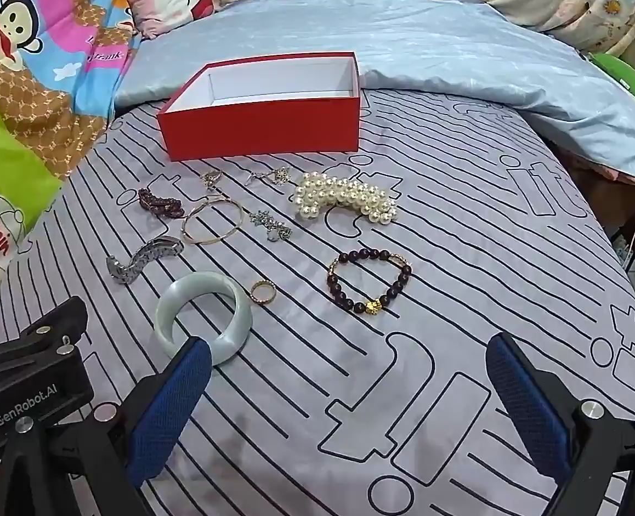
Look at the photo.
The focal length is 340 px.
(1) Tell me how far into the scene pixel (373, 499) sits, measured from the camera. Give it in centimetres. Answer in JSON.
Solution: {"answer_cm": 15.3}
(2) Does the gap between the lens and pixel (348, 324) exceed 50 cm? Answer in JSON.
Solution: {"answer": false}
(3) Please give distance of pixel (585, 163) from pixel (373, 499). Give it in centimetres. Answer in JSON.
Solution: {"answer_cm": 60.2}
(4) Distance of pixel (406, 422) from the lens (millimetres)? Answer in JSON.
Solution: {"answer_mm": 182}
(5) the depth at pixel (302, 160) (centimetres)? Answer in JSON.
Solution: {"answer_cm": 35.2}
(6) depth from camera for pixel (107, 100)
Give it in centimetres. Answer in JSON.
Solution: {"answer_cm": 48.7}
